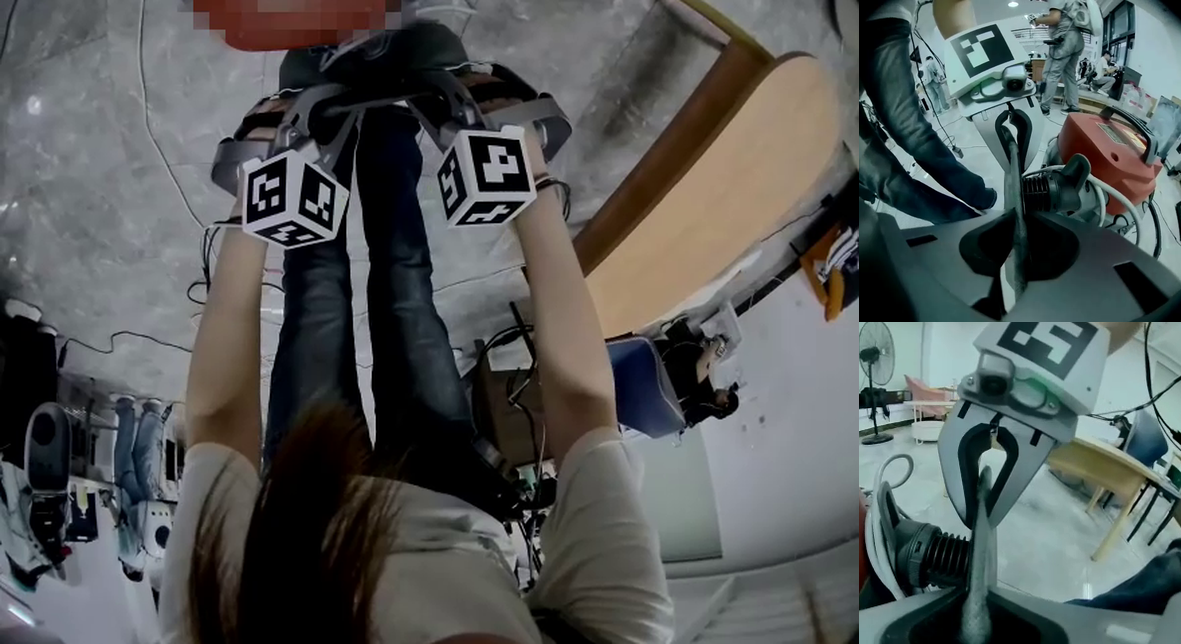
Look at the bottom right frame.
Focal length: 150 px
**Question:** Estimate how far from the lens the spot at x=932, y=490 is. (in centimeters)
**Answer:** That's 78.1 cm.

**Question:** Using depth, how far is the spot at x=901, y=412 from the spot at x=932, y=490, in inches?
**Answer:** I get 91.9 in.

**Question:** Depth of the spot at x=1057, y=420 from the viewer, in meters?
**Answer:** I'd estimate 0.130 m.

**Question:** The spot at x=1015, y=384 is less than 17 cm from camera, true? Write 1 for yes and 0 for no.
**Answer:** 1

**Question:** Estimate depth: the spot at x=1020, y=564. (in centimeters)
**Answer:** Estimated at 56.5 cm.

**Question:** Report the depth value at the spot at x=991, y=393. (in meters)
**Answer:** 0.114 m from the camera.

